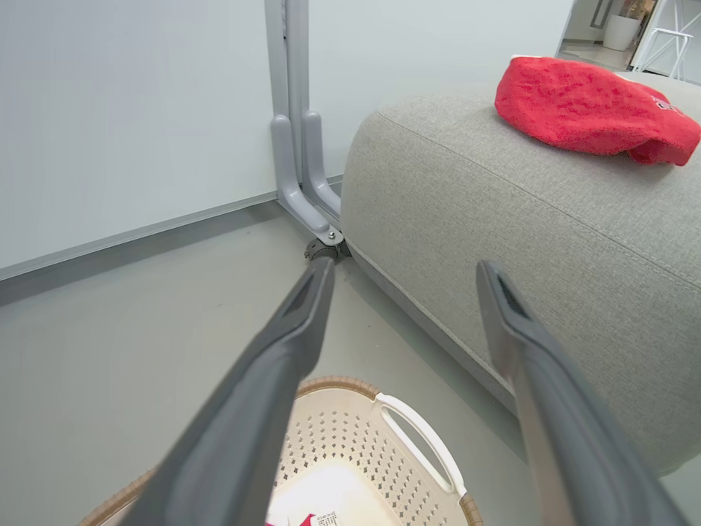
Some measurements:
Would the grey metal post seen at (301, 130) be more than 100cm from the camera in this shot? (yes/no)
No
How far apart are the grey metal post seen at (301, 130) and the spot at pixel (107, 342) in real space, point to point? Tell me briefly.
Looks like 49.3cm.
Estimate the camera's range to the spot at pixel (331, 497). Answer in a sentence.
The spot at pixel (331, 497) sits about 41.6cm away.
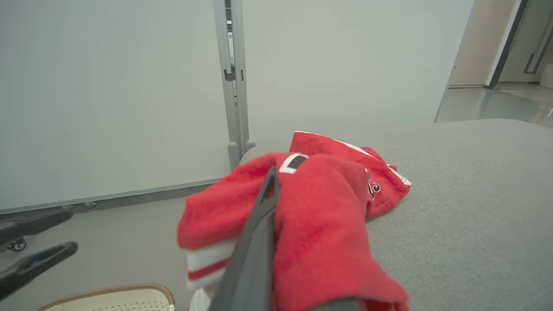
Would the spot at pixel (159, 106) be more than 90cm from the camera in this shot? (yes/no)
No
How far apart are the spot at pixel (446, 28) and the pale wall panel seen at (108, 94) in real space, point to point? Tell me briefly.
Looks like 128.8cm.
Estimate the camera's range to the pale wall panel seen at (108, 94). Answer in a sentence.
The pale wall panel seen at (108, 94) sits about 64.8cm away.
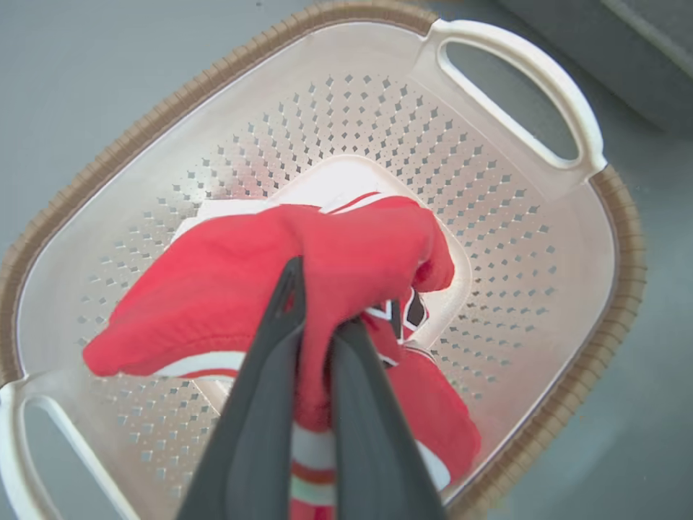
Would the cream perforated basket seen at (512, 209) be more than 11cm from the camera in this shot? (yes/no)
Yes
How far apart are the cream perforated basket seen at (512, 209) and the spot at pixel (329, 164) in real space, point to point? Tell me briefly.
Looks like 14.4cm.
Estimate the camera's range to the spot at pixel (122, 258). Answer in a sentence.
The spot at pixel (122, 258) sits about 19.4cm away.
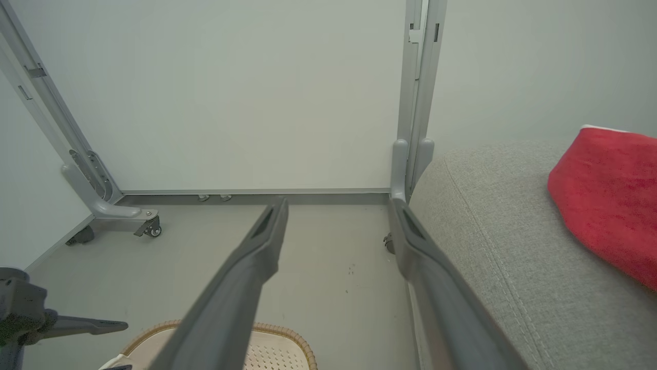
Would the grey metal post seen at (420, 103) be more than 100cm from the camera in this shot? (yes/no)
No
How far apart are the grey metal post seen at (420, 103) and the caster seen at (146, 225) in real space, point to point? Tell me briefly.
Looks like 85.1cm.
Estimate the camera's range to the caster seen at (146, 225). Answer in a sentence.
The caster seen at (146, 225) sits about 74.9cm away.
